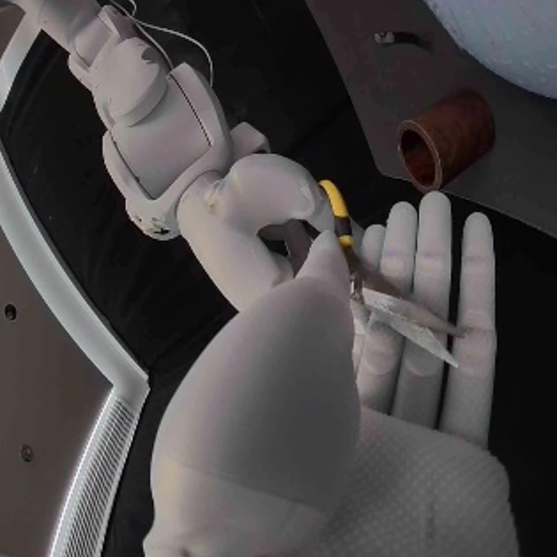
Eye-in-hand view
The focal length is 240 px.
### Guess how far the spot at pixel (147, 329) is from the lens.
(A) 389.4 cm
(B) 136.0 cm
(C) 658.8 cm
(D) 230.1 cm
B

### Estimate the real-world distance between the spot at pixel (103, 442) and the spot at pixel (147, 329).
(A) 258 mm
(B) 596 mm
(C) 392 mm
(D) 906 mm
B

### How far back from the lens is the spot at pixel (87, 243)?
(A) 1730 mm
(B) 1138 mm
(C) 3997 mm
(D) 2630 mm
B

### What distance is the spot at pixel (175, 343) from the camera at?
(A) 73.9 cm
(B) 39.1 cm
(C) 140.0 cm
C

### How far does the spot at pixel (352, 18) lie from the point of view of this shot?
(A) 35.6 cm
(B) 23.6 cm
A

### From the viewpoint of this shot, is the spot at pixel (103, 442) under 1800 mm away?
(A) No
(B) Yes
B

